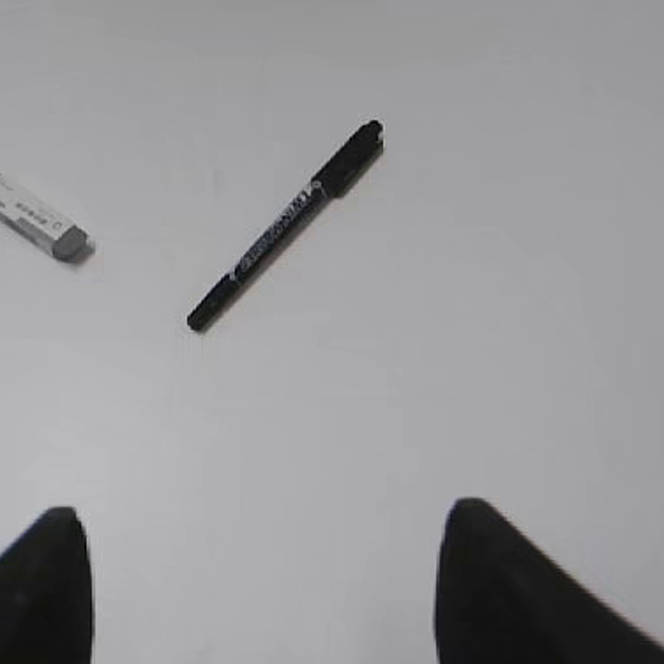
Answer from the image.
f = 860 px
If the picture were gradually cropped from its right side, which of the eraser at column 0, row 195 or the black pen at column 334, row 177 would survive longer?
the eraser
I want a half-size crop that includes the eraser at column 0, row 195. Which half do I discard, right or left?
right
